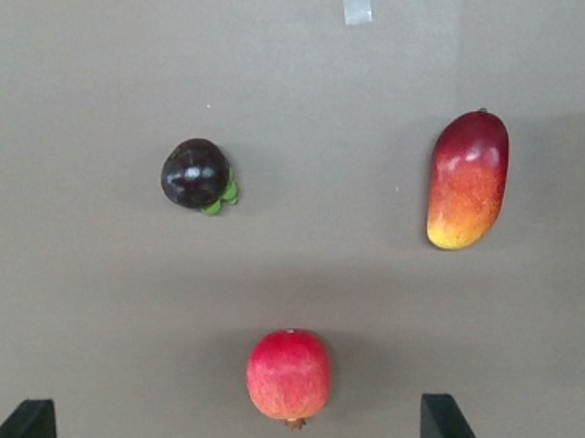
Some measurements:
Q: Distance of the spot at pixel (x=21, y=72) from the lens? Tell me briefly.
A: Maybe 57.8 cm.
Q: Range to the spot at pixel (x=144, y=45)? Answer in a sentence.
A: I'd estimate 56.6 cm.
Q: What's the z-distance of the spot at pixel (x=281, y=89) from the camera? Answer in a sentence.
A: The spot at pixel (x=281, y=89) sits about 56.3 cm away.
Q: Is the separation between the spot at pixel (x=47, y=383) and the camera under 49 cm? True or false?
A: false
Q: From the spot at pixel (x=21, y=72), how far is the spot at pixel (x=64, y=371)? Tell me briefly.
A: About 29.7 cm apart.
